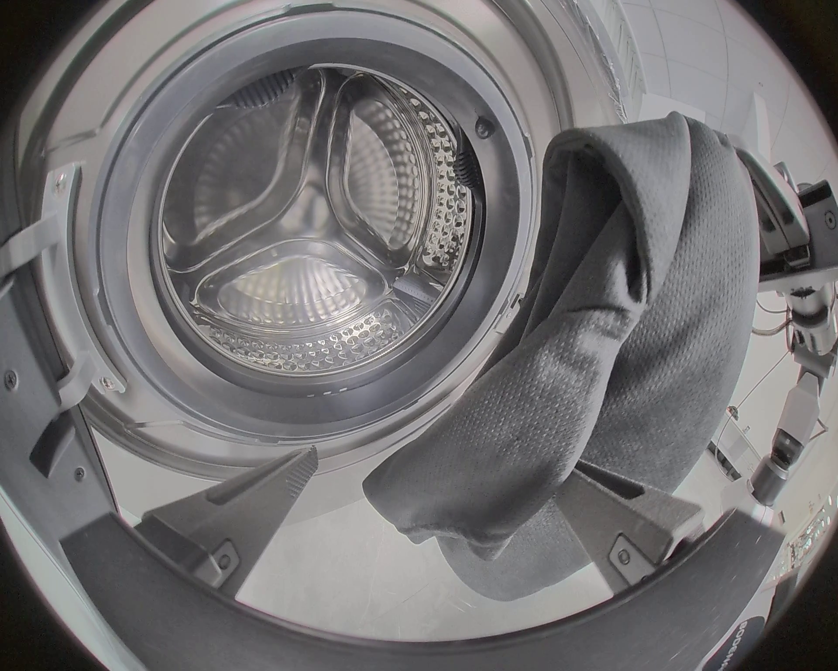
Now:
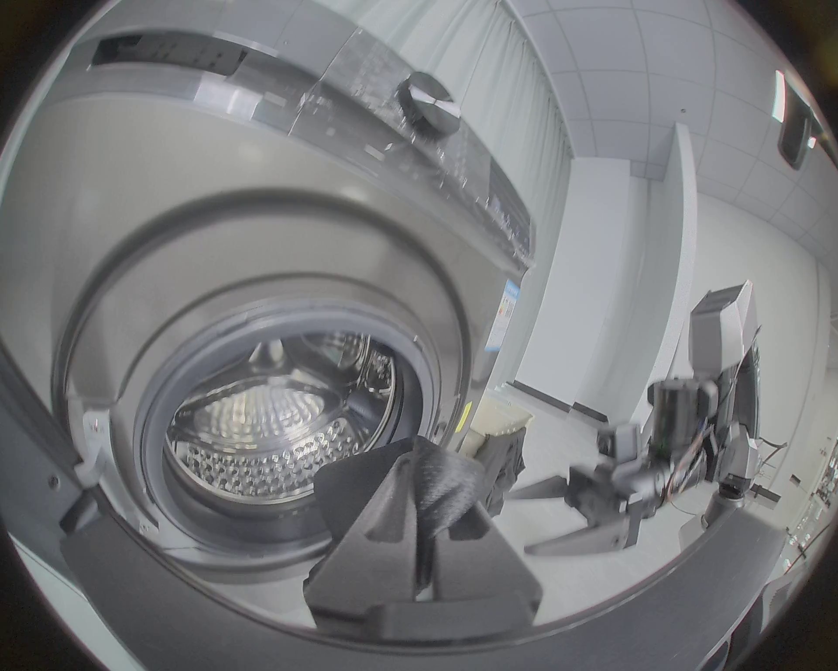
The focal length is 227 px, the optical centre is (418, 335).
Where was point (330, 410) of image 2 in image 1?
[373, 297]
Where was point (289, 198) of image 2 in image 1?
out of view
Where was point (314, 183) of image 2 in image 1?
out of view
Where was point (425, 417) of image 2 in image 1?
[510, 271]
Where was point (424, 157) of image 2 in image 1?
out of view
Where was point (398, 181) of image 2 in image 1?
out of view
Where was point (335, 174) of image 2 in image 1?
out of view
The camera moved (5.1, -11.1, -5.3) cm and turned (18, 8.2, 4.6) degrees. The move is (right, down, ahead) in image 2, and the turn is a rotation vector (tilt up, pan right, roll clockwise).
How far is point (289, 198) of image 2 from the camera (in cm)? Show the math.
Match in image 1: out of view, so can't triangulate
Depth by eye ≈ 11.4 cm
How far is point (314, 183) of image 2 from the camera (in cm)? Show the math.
Match in image 1: out of view, so can't triangulate
Depth by eye ≈ 11.6 cm
